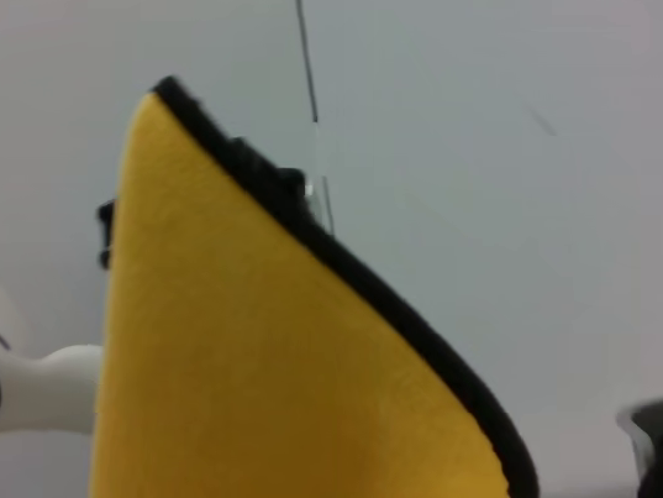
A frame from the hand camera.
Q1. Compute the norm of the vector from the spot at column 658, row 97 to the spot at column 448, row 239.
1) 11 in
2) 18 in
A1. 1

Q2. what is distance of the spot at column 480, row 279 to the camera
1) 67 in
2) 33 in
A2. 2

Q3. Guess how far the spot at column 448, row 239 is from the lens.
1) 106 in
2) 59 in
3) 18 in
4) 33 in
A3. 4

